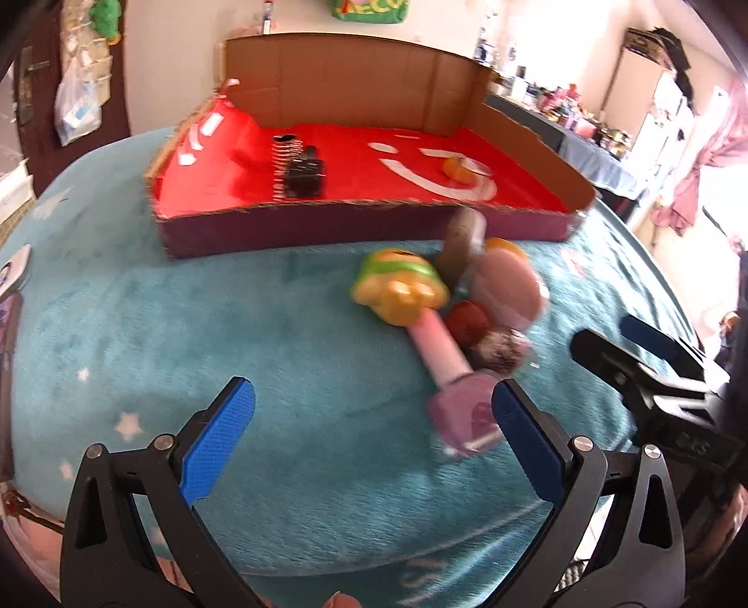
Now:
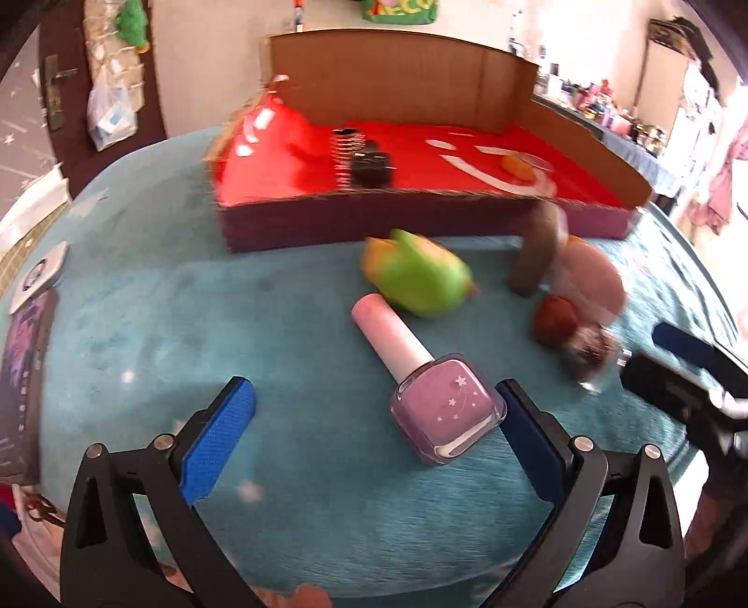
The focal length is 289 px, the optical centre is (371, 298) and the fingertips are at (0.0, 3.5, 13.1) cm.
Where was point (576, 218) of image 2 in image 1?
[506, 222]
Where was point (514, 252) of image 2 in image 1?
[435, 257]
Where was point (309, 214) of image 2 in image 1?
[237, 226]
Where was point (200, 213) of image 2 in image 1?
[147, 219]
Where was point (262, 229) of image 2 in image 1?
[197, 239]
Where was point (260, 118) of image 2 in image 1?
[207, 124]
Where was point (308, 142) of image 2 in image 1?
[254, 147]
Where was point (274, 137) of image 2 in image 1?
[219, 143]
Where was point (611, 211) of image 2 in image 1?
[546, 215]
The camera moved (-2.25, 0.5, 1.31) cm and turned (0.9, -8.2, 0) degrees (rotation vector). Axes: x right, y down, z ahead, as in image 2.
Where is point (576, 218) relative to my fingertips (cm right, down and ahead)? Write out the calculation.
Match in image 1: (506, 222)
Lens distortion: too large to triangulate
Estimated depth ≈ 17.2 cm
Right of the camera ≈ 15.4 cm
Down from the camera ≈ -6.1 cm
From the fingertips = (right, down, depth) − fingertips = (15.4, -6.1, 17.2) − (0.0, 3.5, 13.1) = (15.4, -9.6, 4.1) cm
If I closed now, would that point be between the fingertips? no
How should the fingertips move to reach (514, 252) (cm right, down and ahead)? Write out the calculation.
Match in image 1: (435, 257)
Lens distortion: too large to triangulate
Estimated depth ≈ 18.0 cm
Right of the camera ≈ 9.8 cm
Down from the camera ≈ -3.2 cm
From the fingertips = (right, down, depth) − fingertips = (9.8, -3.2, 18.0) − (0.0, 3.5, 13.1) = (9.8, -6.7, 4.9) cm
If I closed now, would that point be between the fingertips? no
